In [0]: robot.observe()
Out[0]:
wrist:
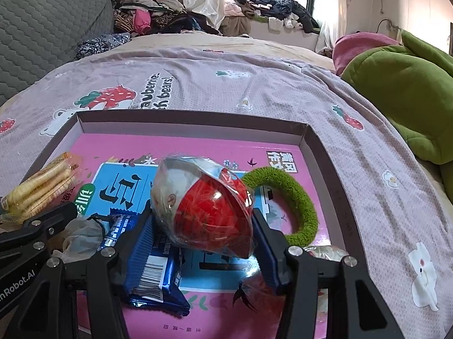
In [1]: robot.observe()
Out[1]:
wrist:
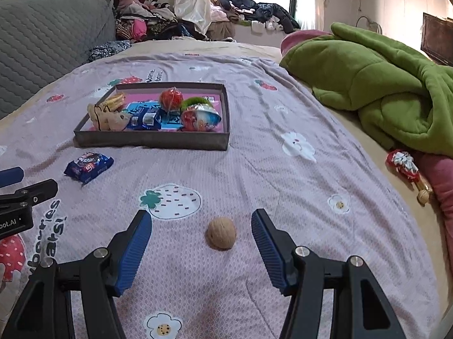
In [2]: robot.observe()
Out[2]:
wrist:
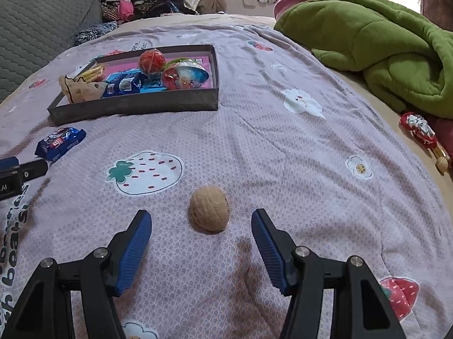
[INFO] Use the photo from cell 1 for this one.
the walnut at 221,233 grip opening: 3.3 cm
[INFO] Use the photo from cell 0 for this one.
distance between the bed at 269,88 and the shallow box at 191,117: 21.1 cm
